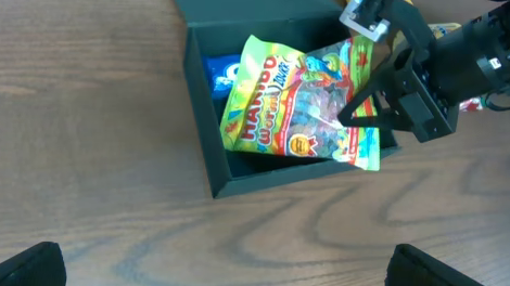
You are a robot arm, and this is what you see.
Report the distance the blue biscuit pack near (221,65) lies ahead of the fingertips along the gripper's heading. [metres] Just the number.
0.351
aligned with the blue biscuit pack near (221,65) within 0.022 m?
no
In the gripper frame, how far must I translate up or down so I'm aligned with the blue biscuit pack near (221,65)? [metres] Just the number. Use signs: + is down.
0.037
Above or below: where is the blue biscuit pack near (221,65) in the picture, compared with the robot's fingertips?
above
